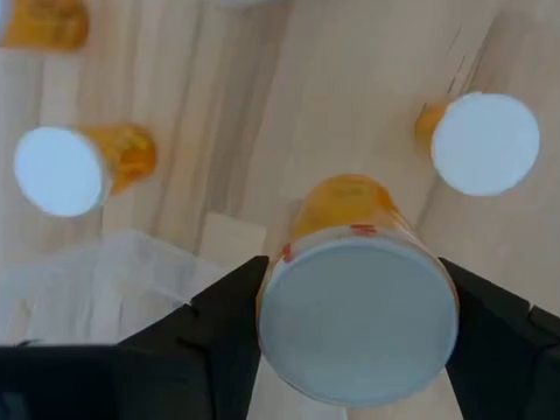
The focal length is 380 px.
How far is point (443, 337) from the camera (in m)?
0.08
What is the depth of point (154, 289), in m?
0.27
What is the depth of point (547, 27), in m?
0.21
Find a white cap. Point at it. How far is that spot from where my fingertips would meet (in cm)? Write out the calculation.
Where the fingertips would meet: pixel (351, 279), depth ≈ 11.0 cm
White cap: pixel (485, 135), depth ≈ 16.6 cm
Forward = object depth - fingertip depth = 16.6 - 11.0 = 5.6 cm
Right of the fingertips ≈ 6.5 cm
Down from the fingertips ≈ -5.3 cm
Straight-line distance = sqrt(forward^2 + right^2 + down^2) = sqrt(5.6^2 + 6.5^2 + (-5.3)^2) = 10.1 cm
